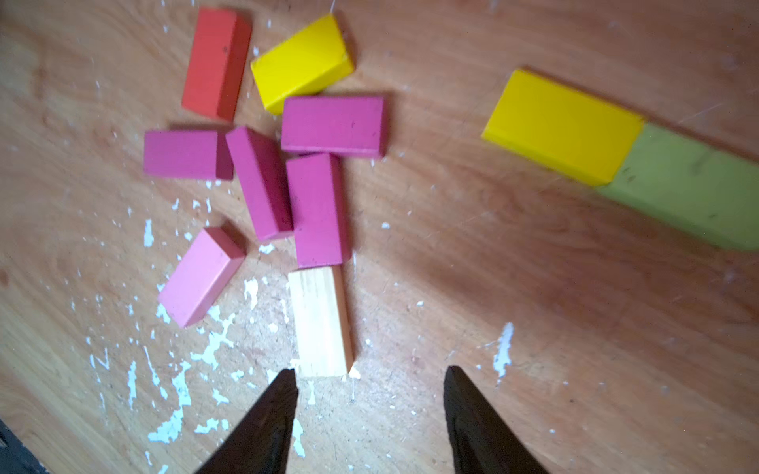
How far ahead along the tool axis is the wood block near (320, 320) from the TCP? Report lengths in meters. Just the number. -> 0.060
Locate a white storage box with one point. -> not found
